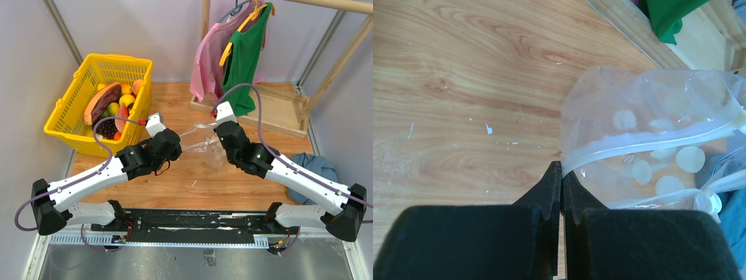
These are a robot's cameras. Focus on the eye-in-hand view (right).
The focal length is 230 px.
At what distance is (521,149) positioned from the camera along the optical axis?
0.34 m

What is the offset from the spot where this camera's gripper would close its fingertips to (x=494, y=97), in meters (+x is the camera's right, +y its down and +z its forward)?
(-0.098, -0.082, 0.177)

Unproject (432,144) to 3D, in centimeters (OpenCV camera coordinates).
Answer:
(-16.6, 0.3, 28.8)

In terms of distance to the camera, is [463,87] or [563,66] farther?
[563,66]

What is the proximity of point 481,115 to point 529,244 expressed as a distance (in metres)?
0.31

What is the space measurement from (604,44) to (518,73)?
0.600 ft

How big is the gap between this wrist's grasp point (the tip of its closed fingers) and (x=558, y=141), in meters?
0.23

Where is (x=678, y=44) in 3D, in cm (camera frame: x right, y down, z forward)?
(26.7, -22.6, 52.0)

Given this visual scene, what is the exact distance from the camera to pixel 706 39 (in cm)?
57.3

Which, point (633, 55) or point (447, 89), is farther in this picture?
point (633, 55)

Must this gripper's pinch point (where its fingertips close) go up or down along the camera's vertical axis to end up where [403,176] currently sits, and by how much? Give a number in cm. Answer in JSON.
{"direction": "down", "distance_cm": 2.3}

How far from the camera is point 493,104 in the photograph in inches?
12.81

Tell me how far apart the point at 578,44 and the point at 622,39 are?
10.9 centimetres

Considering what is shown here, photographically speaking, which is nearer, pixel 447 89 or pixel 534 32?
pixel 447 89

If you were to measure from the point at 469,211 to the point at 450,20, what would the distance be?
1.135 feet

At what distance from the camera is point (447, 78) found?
0.978 feet

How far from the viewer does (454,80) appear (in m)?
0.30

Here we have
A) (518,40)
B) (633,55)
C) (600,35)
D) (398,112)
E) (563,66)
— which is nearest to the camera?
(398,112)

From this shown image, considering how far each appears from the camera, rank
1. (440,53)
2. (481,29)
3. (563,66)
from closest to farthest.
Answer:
1. (440,53)
2. (481,29)
3. (563,66)

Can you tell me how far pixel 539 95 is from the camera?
0.36m

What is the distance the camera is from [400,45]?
0.27m

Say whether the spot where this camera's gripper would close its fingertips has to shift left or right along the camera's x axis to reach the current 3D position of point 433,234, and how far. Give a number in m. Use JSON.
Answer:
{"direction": "left", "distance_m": 0.018}

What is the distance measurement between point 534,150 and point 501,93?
3.85 inches

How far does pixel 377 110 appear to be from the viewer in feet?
0.86

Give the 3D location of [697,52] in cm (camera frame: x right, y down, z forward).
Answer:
(33.2, -22.1, 55.4)

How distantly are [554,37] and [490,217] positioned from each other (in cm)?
38.7

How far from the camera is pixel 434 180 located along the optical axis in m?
0.29
